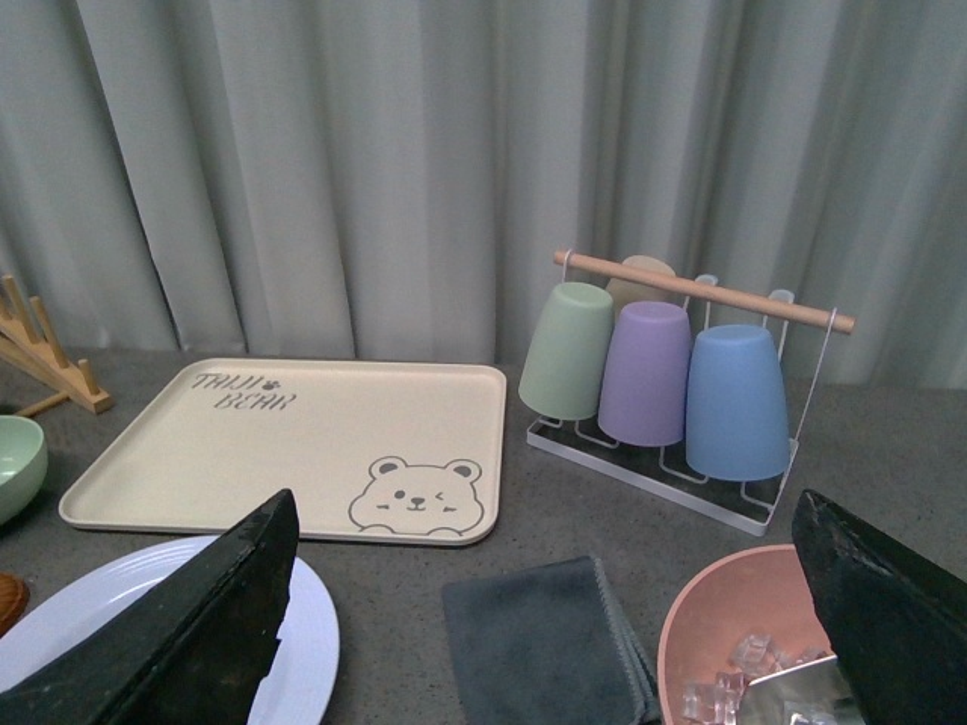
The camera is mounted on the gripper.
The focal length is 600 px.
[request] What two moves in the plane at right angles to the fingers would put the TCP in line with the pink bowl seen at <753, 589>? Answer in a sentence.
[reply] Translate 15.3 cm right and 22.5 cm down.
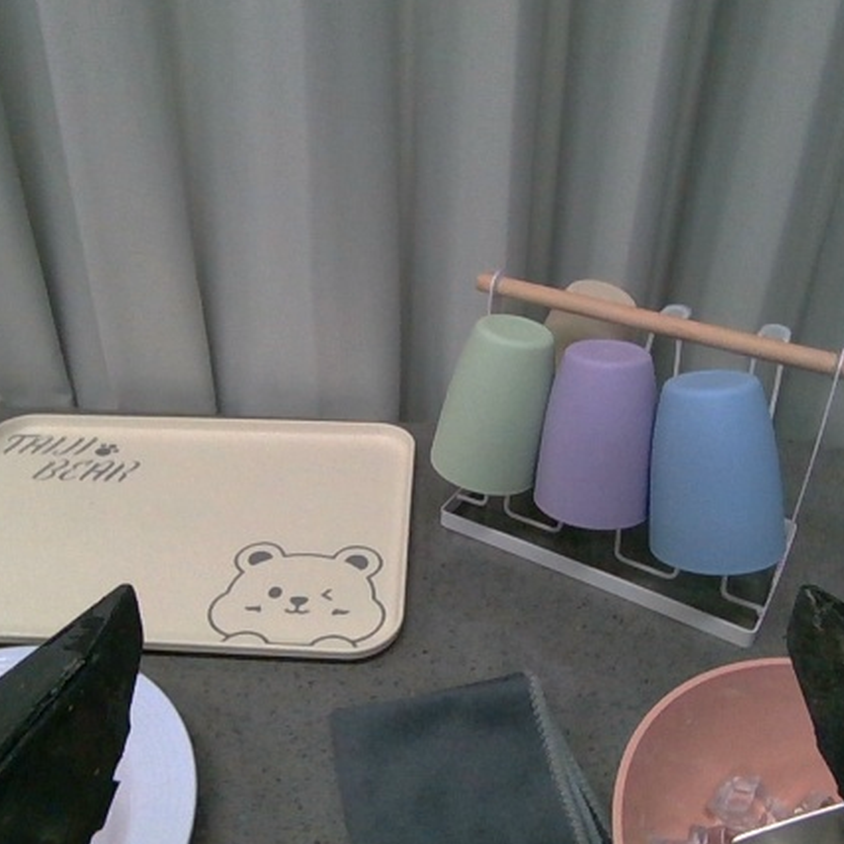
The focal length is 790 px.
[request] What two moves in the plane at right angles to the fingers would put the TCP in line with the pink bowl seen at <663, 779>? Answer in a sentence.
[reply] Translate 11.4 cm right and 23.6 cm down.
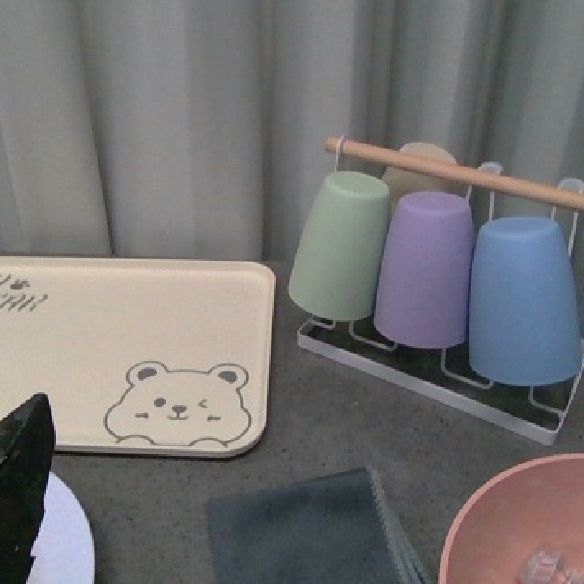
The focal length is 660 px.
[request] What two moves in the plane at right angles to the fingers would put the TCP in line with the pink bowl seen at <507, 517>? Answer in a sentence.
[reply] Translate 13.0 cm right and 22.8 cm down.
